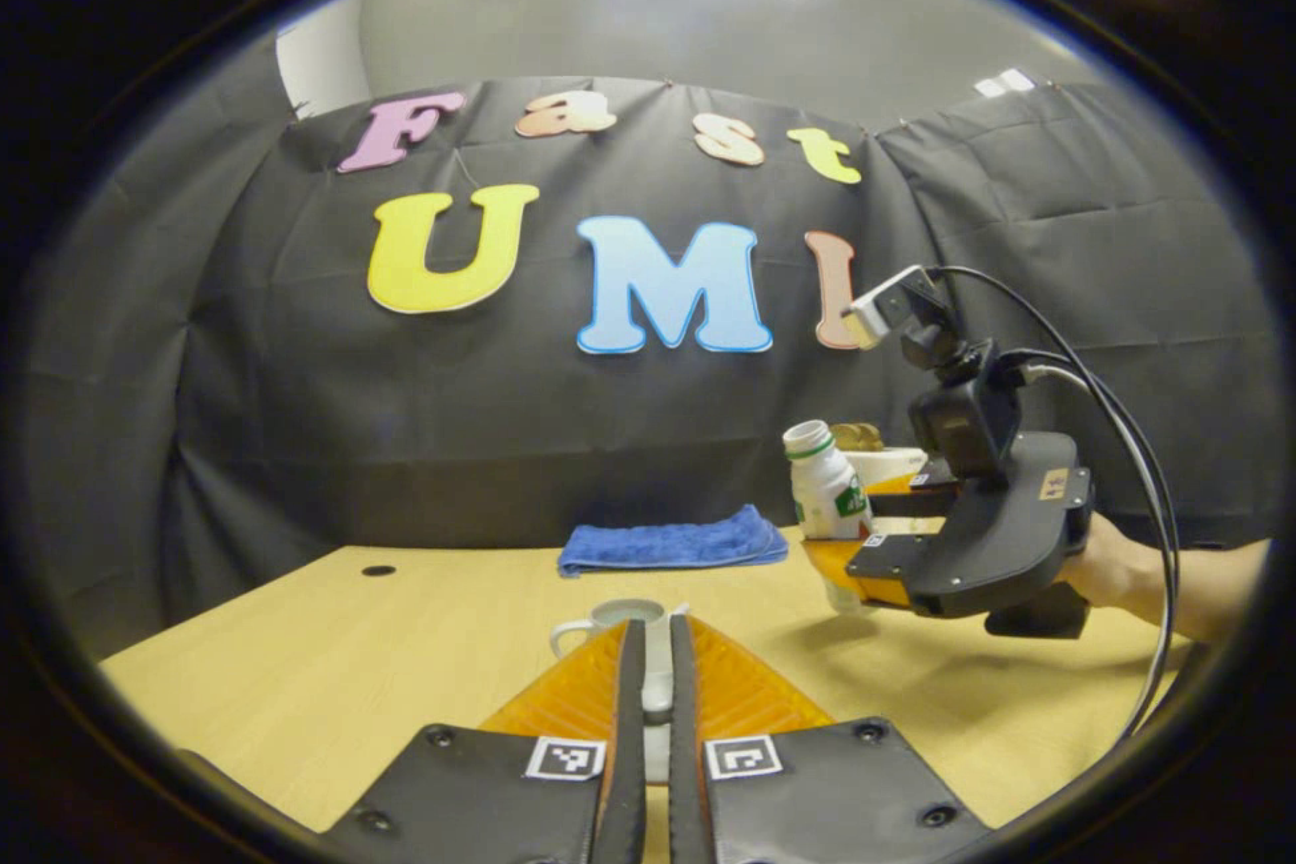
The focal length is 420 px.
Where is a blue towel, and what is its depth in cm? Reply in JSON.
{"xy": [737, 542], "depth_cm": 65.1}
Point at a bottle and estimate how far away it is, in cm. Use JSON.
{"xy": [833, 509], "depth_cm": 26.2}
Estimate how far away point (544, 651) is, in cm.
35.9
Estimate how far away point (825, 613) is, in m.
0.412
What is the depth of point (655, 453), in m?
0.772
